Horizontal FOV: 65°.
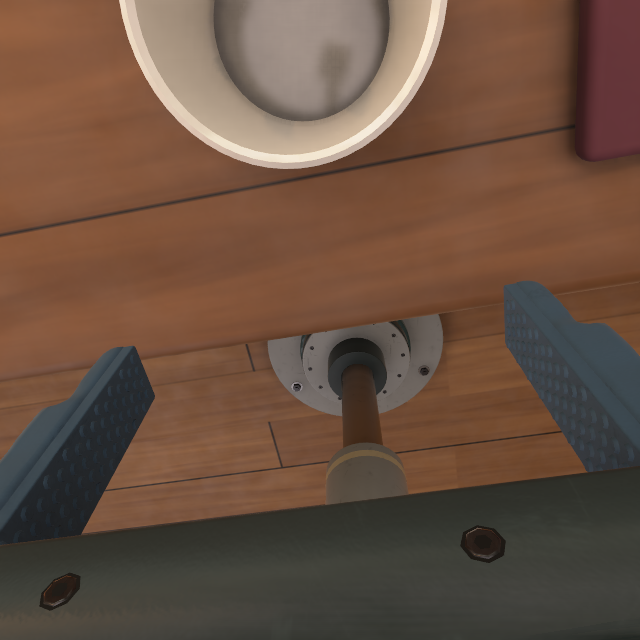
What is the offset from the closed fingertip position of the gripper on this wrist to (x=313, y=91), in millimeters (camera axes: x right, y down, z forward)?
(-2, -109, 68)

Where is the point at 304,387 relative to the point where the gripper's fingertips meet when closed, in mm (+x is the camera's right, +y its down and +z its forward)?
(-35, 146, 977)

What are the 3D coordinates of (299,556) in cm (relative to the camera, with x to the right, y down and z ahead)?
(-0.2, 2.8, 5.8)

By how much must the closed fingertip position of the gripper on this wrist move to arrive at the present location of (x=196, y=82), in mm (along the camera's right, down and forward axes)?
(-41, -88, 16)

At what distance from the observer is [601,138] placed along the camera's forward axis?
21.6 centimetres

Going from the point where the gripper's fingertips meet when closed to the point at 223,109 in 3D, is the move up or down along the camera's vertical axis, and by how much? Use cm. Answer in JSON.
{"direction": "up", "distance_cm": 8.2}

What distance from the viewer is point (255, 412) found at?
122.1cm

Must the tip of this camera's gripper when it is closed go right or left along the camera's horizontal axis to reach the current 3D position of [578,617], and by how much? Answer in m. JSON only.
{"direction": "right", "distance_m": 0.025}

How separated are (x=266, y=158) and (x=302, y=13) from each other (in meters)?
0.101

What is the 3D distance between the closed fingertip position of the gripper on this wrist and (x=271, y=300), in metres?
0.125

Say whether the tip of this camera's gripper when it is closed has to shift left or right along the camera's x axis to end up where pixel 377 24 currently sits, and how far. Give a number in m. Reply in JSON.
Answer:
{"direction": "right", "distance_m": 0.025}

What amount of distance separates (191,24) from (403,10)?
0.076 meters

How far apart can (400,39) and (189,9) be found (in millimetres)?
76

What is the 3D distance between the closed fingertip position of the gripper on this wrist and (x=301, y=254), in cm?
11.6

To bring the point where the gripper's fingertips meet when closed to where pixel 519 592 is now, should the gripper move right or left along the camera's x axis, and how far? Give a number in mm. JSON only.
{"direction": "right", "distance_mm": 20}

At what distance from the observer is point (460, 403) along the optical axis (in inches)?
47.05

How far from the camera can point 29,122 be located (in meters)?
0.235

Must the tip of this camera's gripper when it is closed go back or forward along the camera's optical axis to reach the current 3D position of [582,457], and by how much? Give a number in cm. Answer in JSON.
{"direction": "back", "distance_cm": 4.9}

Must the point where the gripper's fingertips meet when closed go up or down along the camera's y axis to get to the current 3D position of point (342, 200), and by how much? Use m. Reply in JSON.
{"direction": "up", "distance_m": 0.067}

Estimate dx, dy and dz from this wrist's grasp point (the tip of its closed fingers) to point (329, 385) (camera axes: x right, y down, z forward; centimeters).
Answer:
(2.1, 13.1, 89.7)
